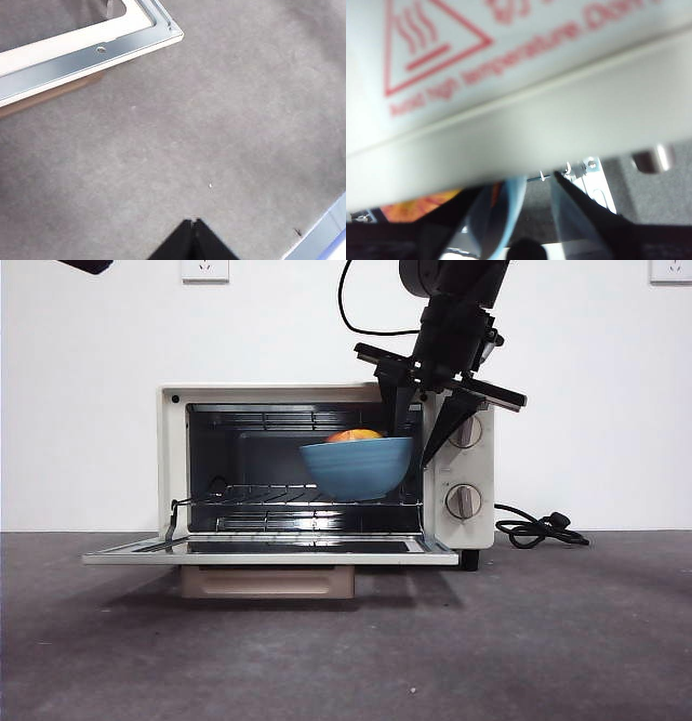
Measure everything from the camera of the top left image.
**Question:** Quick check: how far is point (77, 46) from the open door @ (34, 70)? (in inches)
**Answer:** 1.7

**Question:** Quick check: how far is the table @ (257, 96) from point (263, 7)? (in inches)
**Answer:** 5.6

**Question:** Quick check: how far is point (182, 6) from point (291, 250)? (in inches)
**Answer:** 11.5

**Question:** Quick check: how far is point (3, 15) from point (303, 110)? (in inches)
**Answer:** 12.8

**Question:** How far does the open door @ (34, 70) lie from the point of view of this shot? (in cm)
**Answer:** 31.9

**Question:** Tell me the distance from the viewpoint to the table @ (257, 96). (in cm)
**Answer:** 44.9

